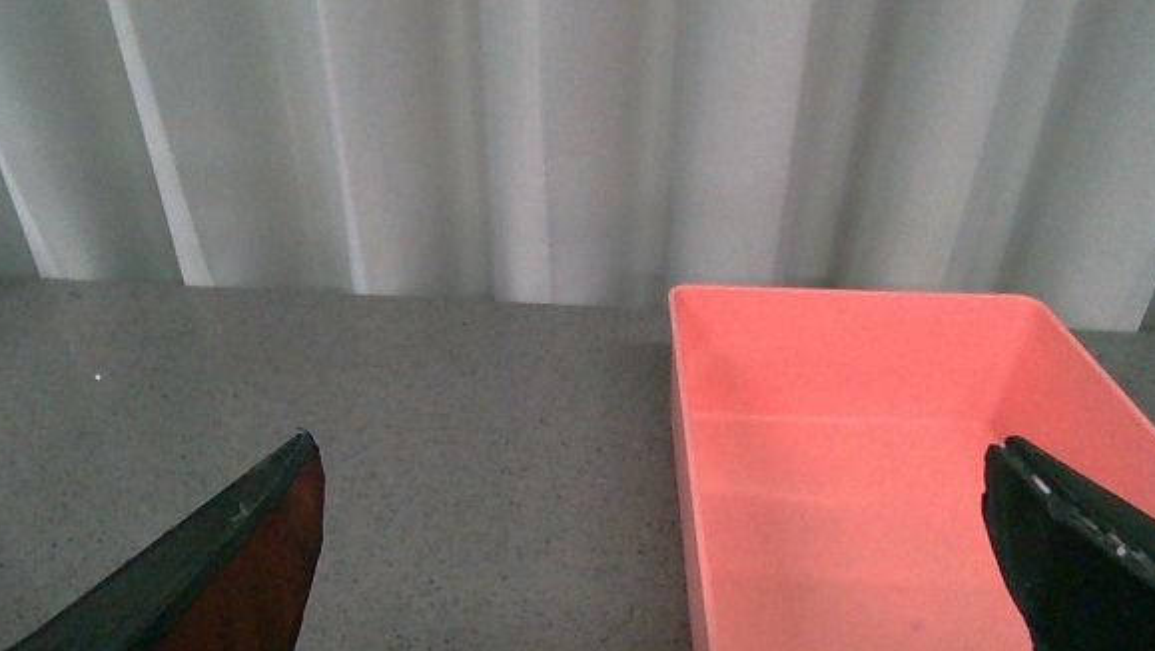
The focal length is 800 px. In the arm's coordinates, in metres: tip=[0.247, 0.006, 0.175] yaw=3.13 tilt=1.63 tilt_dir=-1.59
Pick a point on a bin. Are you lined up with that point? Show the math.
Bin: pixel (874, 492)
Spot straight below the gripper: below the picture
Gap right in the picture: about 0.175 m
Gap up in the picture: about 0.302 m
Picture right, in the arm's axes = (cos(yaw), sin(yaw)) = (cos(3.13), sin(3.13)) = (-1.000, 0.012)
Picture up, in the arm's axes = (-sin(yaw), cos(yaw)) = (-0.012, -1.000)
Move = gap right * picture right + gap up * picture up = 0.175 * (-1.000, 0.012) + 0.302 * (-0.012, -1.000) = (-0.179, -0.300) m
New position = tip + move = (0.247, 0.006) + (-0.179, -0.300) = (0.068, -0.294) m
Distance to move = sqrt((-0.179)^2 + (-0.300)^2) = 0.349 m
Lined up (within 0.02 m)? 0.349 >= 0.02, so no
